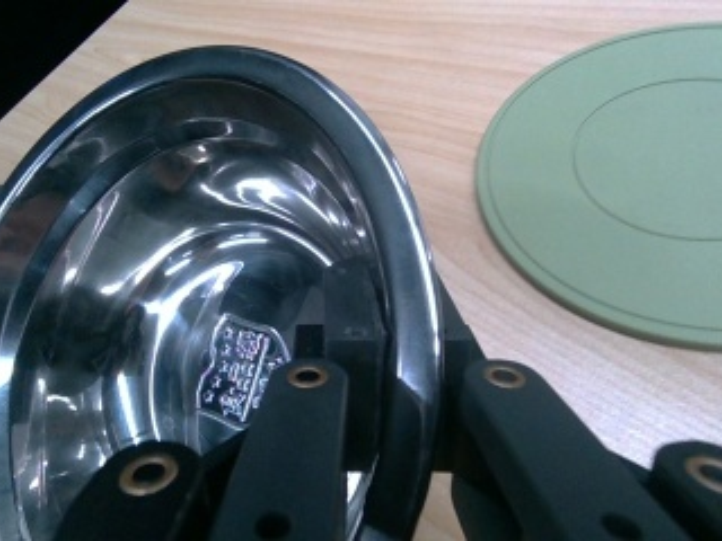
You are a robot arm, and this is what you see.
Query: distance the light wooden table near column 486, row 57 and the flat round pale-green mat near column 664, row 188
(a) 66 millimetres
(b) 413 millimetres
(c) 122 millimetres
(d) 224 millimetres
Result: (c)
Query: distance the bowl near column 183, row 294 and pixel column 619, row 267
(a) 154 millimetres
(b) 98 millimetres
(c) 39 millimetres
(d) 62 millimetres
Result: (a)
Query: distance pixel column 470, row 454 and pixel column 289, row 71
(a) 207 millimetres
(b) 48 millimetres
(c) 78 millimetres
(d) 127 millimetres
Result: (c)
